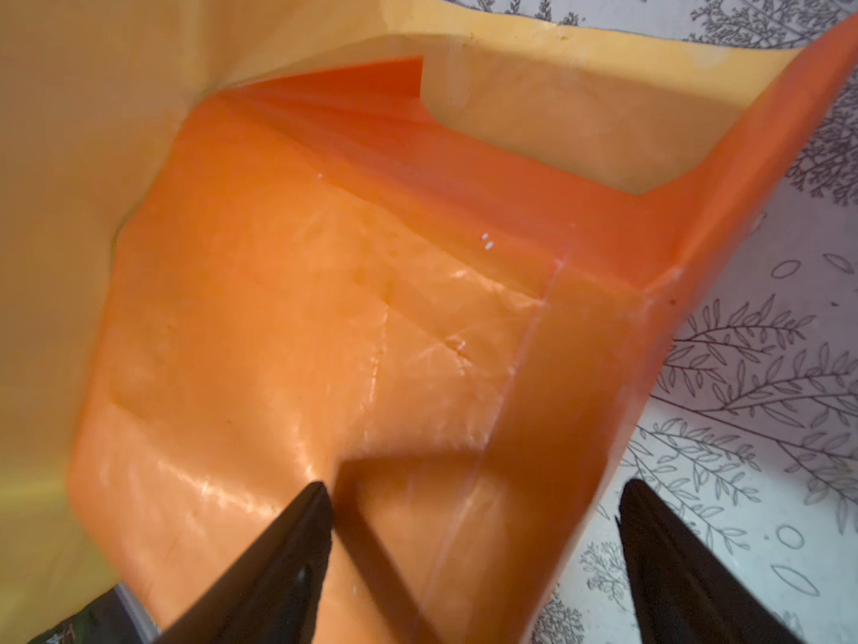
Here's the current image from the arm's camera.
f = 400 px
Question: How far across, left or right, is the paper at (315, 332) from the jaws?
Answer: 0.036 metres to the left

Question: up or down, end-effector frame, gripper line to the paper at (315, 332), how far
Answer: 0.035 metres up

Question: Tool tip moves 0.03 metres along its heading. Still short of the paper at (315, 332) afterwards?
Answer: no

